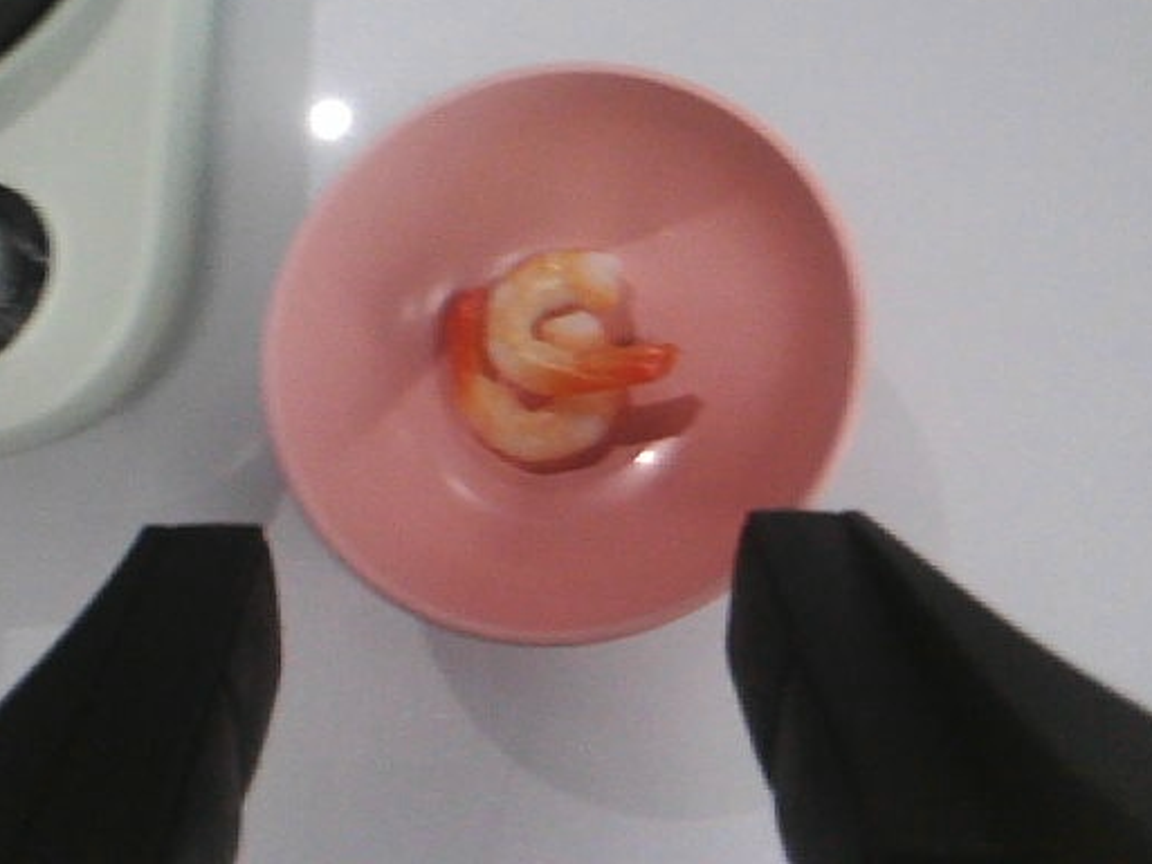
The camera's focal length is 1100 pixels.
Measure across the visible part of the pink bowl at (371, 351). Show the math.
Actual span ~ 13.5 cm
Edges: (360, 573), (762, 131)
Span in pixels = sqrt((762 - 360)**2 + (573 - 131)**2) = 597 px
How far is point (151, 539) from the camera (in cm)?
10.4
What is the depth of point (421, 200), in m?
0.280
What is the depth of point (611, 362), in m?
0.278
